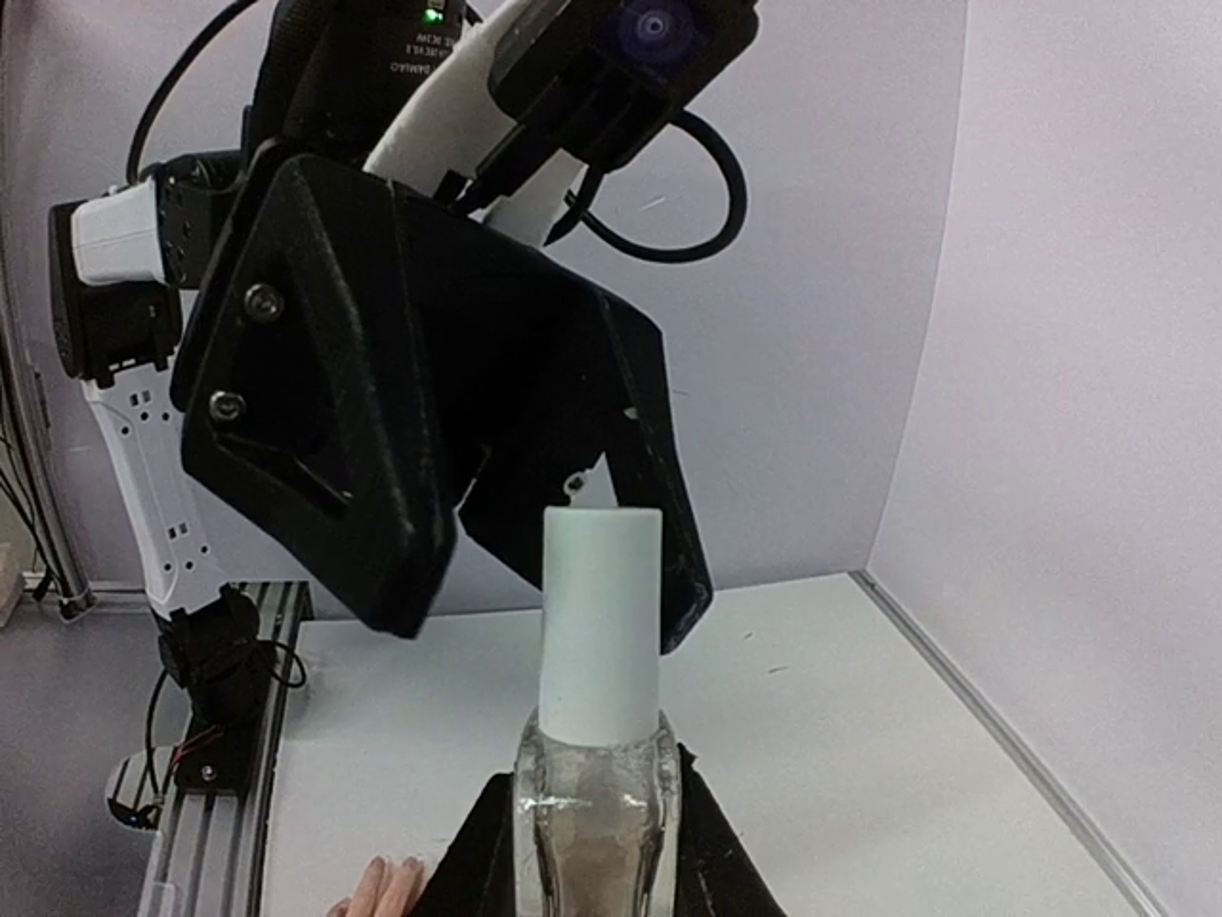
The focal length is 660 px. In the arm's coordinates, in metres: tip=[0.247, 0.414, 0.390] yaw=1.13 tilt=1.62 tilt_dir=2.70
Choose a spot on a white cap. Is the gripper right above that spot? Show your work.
White cap: pixel (600, 553)
Going straight down, the gripper lands at: (611, 789)
Gap right in the image ~ -0.006 m
Gap up in the image ~ 0.001 m
Image right, in the arm's axes = (cos(yaw), sin(yaw)) = (cos(1.13), sin(1.13)) = (0.427, 0.904)
Image up, in the arm's axes = (-sin(yaw), cos(yaw)) = (-0.904, 0.427)
Move = gap right * image right + gap up * image up = -0.006 * (0.427, 0.904) + 0.001 * (-0.904, 0.427) = (-0.003, -0.005) m
Target = tip + move = (0.247, 0.414) + (-0.003, -0.005) = (0.244, 0.409) m
Length of the move = sqrt((-0.003)**2 + (-0.005)**2) = 0.006 m
Lined up (within 0.02 m)? 0.006 < 0.02, so yes
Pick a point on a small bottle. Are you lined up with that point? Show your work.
Small bottle: pixel (596, 782)
Going straight down, the gripper lands at: (611, 789)
Gap right in the image ~ -0.004 m
Gap up in the image ~ -0.012 m
Image right, in the arm's axes = (cos(yaw), sin(yaw)) = (cos(1.13), sin(1.13)) = (0.427, 0.904)
Image up, in the arm's axes = (-sin(yaw), cos(yaw)) = (-0.904, 0.427)
Move = gap right * image right + gap up * image up = -0.004 * (0.427, 0.904) + (-0.012) * (-0.904, 0.427) = (0.009, -0.009) m
Target = tip + move = (0.247, 0.414) + (0.009, -0.009) = (0.256, 0.405) m
Length of the move = sqrt(0.009**2 + (-0.009)**2) = 0.013 m
Lined up (within 0.02 m)? 0.013 < 0.02, so yes
